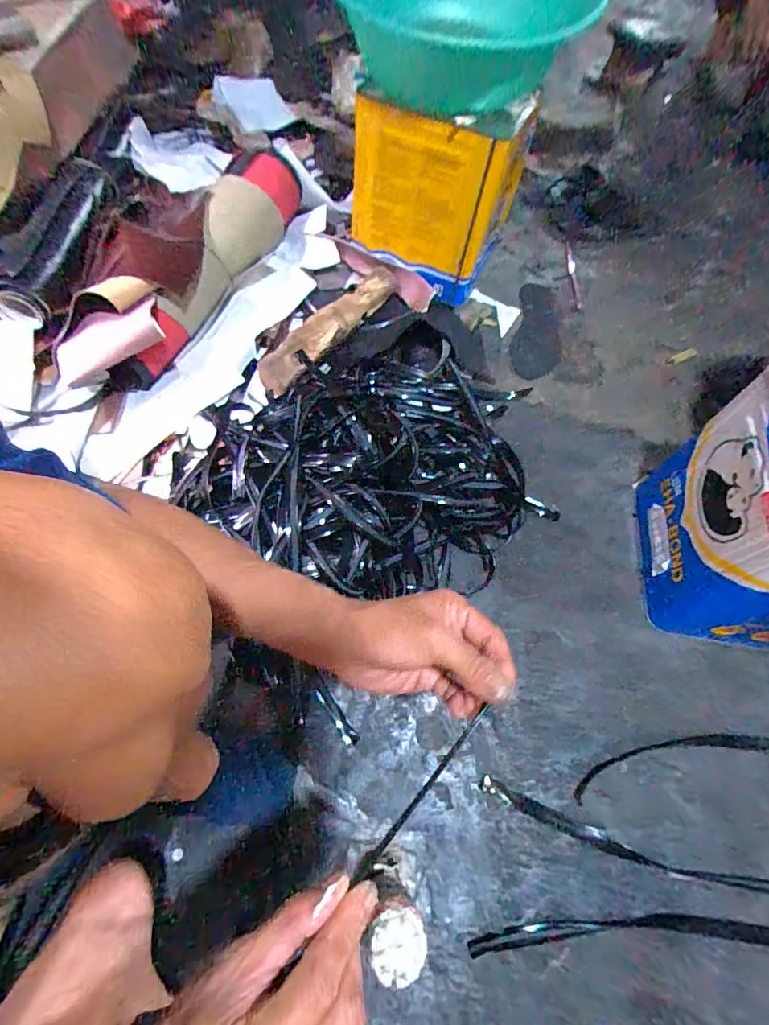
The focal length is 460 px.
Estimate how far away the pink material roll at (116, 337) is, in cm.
64.7
